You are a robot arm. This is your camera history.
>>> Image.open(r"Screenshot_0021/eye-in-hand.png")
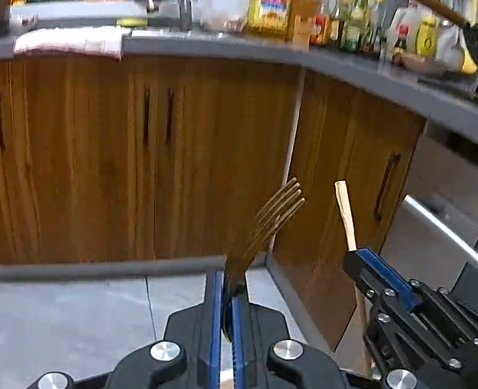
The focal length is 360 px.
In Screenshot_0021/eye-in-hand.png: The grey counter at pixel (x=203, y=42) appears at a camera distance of eighty-four centimetres.
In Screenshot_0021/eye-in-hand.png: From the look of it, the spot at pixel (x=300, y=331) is one hundred six centimetres from the camera.
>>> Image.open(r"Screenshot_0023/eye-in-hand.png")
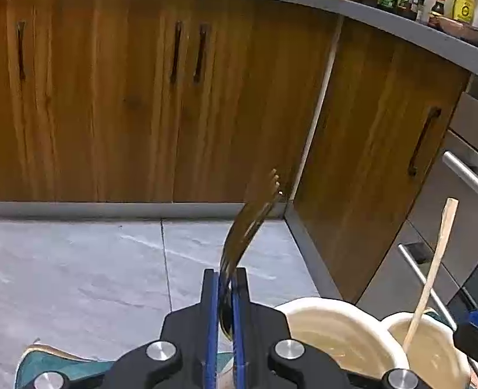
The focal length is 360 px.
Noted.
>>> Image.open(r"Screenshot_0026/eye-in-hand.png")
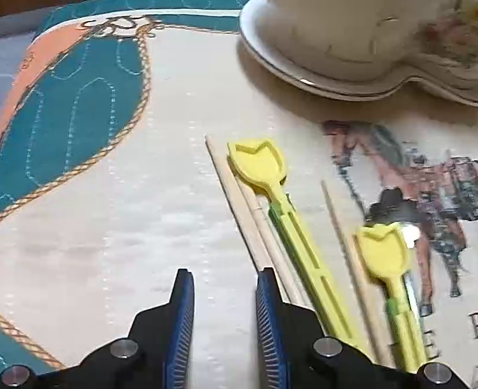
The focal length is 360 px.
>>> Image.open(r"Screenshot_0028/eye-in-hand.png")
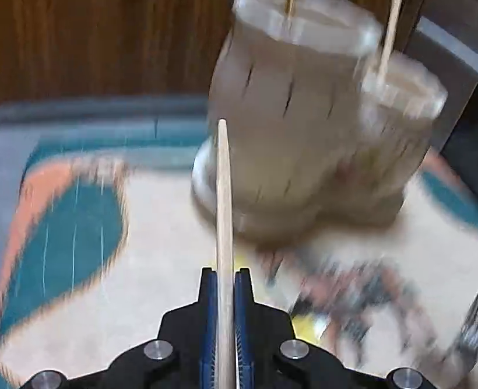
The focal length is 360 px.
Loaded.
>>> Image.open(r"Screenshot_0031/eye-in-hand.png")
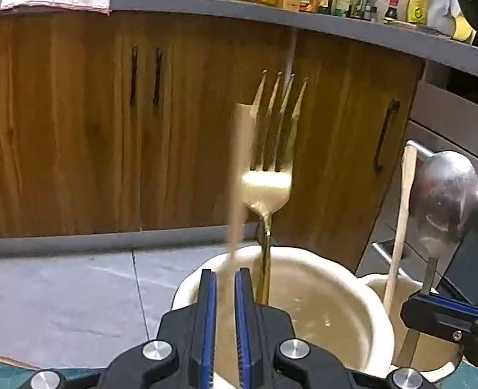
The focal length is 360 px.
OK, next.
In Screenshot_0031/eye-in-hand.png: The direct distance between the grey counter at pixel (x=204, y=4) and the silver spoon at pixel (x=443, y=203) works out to eighty-one centimetres.
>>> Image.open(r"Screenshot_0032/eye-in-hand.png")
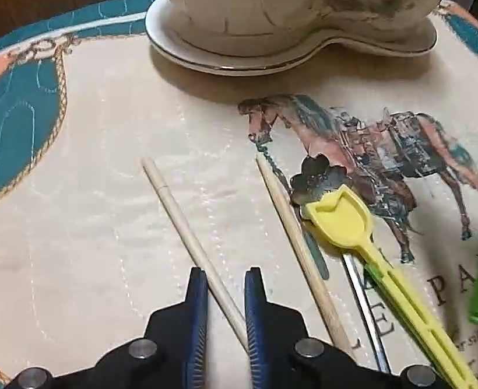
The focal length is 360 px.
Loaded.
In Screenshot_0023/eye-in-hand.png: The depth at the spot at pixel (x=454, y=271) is fifty-five centimetres.
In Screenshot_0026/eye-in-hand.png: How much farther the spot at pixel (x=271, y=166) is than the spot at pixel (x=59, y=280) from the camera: four centimetres.
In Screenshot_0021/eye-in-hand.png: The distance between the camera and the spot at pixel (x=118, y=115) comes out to eighty-eight centimetres.
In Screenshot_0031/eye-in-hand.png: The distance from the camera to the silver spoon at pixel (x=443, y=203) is eighteen centimetres.
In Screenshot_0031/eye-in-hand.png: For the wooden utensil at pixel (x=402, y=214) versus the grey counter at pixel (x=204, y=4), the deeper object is the grey counter.
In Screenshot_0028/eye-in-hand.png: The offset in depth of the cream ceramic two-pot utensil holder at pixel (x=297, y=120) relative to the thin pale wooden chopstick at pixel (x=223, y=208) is four centimetres.
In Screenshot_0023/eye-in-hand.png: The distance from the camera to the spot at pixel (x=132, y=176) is one hundred four centimetres.
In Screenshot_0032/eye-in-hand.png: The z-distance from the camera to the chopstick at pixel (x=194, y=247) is thirteen centimetres.
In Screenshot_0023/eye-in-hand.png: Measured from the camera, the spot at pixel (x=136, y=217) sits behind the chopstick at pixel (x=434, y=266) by ninety-four centimetres.
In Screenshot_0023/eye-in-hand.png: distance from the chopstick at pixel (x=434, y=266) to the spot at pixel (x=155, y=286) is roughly eighty-seven centimetres
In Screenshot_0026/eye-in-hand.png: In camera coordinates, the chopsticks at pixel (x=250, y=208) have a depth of fifteen centimetres.
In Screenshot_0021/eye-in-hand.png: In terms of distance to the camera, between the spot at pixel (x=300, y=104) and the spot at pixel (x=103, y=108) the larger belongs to the spot at pixel (x=300, y=104).
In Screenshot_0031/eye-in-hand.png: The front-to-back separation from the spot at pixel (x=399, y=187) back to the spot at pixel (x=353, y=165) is twelve centimetres.
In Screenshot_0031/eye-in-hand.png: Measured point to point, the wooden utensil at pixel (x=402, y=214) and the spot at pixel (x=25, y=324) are ninety-five centimetres apart.
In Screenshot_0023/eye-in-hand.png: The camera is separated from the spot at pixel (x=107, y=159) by ninety-eight centimetres.
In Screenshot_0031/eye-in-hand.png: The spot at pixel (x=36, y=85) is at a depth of seventy-six centimetres.
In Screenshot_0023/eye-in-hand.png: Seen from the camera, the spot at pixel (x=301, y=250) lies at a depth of one hundred eighteen centimetres.
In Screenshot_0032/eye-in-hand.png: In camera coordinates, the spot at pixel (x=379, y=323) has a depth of twelve centimetres.
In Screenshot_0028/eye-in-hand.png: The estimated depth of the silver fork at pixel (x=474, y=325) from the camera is twenty-three centimetres.
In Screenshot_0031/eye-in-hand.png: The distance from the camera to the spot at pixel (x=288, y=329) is nine centimetres.
